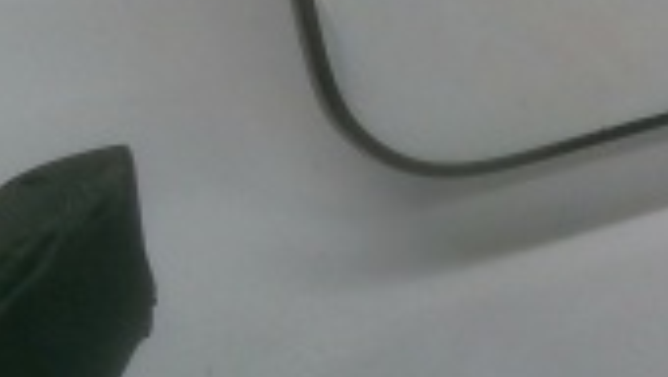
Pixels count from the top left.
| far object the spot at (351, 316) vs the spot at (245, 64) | The spot at (245, 64). |
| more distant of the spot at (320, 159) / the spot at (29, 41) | The spot at (29, 41). |
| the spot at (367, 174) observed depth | 23.4 cm. |
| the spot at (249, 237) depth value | 22.0 cm. |
